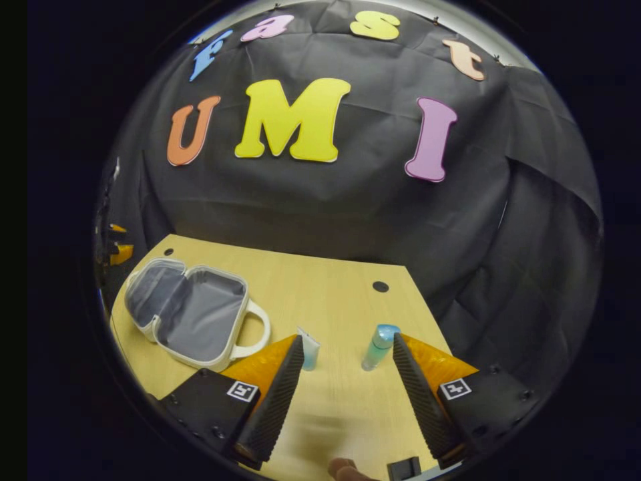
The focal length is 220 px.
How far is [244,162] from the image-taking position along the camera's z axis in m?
0.679

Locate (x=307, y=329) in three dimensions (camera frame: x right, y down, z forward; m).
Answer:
(-0.036, 0.239, 0.490)

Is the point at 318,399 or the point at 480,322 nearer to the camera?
the point at 318,399

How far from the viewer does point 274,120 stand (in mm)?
610

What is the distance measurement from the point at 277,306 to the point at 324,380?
0.262 meters

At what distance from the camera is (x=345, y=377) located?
365 mm

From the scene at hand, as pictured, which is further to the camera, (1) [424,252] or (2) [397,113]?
(1) [424,252]

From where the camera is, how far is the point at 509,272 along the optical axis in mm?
668

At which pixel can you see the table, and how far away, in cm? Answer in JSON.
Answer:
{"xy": [335, 293], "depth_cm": 63.4}

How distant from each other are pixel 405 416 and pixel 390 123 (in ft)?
2.880

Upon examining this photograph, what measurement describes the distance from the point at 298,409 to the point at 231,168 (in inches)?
31.54

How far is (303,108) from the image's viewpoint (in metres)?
0.589

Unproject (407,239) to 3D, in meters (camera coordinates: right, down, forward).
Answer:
(0.323, -0.010, 0.773)

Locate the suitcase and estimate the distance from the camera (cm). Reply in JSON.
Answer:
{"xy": [187, 312], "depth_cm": 43.2}

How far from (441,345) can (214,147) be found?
1013 millimetres

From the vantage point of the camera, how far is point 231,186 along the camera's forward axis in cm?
72.0

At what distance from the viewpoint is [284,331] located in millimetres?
474

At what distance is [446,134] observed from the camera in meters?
0.580

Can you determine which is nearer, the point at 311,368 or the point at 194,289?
the point at 311,368
